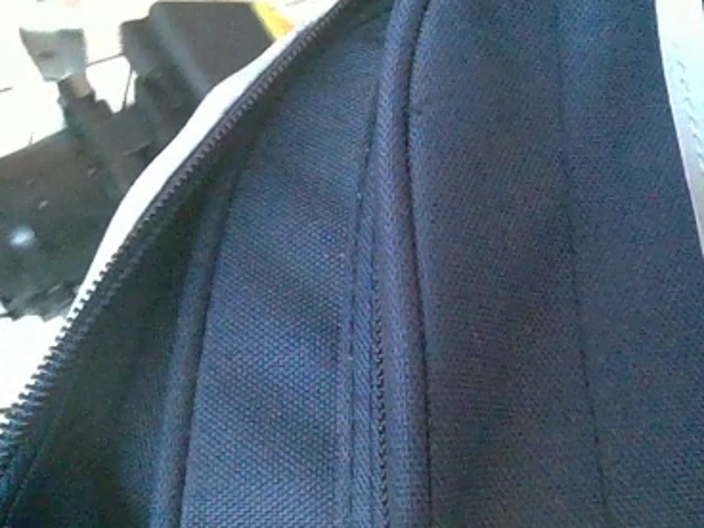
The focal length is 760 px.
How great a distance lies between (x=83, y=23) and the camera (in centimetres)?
30.9

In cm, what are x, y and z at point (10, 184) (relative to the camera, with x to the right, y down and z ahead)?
(-11.8, -2.7, 27.1)

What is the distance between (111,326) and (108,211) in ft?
0.526

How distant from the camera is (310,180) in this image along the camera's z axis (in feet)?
0.447

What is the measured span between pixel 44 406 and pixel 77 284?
174 mm

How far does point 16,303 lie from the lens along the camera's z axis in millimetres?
278

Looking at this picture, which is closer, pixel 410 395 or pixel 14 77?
pixel 410 395

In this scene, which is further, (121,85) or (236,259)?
(121,85)

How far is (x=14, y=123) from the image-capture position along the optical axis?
635 mm

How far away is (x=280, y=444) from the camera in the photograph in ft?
0.390

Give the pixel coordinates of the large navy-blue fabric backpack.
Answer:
(555,247)

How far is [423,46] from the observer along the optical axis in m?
0.127

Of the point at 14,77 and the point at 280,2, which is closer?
the point at 280,2

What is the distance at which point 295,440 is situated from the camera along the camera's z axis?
11.9 centimetres

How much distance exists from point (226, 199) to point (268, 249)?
0.045ft

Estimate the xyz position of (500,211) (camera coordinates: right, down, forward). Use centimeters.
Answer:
(2.5, -0.9, 12.5)

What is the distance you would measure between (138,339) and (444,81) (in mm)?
69

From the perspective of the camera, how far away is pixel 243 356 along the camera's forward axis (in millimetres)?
127
